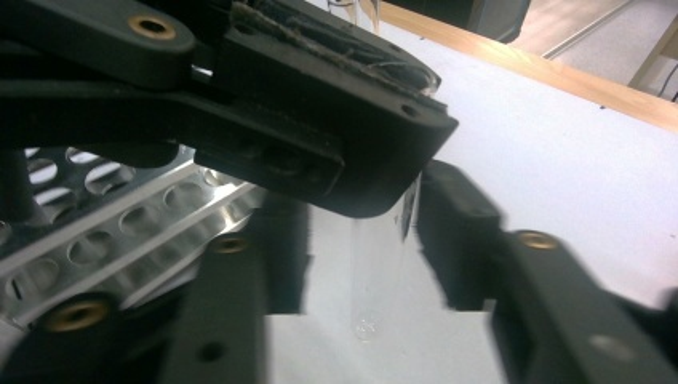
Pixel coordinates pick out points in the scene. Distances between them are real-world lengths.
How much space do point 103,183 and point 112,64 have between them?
103 millimetres

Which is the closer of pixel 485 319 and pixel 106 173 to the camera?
pixel 106 173

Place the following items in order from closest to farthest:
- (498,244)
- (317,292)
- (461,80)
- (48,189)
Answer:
(498,244) → (48,189) → (317,292) → (461,80)

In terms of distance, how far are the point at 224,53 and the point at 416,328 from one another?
0.525 feet

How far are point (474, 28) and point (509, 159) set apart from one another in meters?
1.360

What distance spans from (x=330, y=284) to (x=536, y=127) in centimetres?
22.4

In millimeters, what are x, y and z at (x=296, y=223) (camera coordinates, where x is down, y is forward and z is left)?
(7, 79, 10)

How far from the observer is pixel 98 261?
155 mm

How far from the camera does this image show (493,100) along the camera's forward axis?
0.319 meters

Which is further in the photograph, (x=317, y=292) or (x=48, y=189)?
(x=317, y=292)

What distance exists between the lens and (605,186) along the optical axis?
24.6 cm

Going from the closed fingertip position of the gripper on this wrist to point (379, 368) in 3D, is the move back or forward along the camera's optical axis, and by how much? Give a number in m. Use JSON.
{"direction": "forward", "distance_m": 0.052}

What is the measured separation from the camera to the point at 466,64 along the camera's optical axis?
1.195 ft

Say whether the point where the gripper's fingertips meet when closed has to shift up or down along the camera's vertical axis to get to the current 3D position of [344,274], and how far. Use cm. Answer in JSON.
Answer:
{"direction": "down", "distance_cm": 4.1}

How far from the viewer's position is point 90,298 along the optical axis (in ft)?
0.200

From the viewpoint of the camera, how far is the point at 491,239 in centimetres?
7.7

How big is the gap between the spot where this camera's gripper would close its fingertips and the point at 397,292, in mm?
96

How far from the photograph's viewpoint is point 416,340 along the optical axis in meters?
0.174

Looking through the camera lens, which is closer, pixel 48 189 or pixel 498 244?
pixel 498 244

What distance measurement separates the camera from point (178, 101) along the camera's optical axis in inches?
2.76

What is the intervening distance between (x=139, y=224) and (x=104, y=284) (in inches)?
1.41

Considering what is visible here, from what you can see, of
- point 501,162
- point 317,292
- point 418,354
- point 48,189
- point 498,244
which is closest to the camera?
point 498,244

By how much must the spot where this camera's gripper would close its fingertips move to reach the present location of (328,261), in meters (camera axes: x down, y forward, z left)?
(0.034, 0.092, 0.015)

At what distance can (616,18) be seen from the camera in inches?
86.27

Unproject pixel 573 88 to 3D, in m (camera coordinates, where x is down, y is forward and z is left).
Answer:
(-0.111, 0.372, -0.253)

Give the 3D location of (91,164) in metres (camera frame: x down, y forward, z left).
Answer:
(-0.012, 0.154, 0.110)

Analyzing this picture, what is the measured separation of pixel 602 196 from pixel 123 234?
0.295 metres
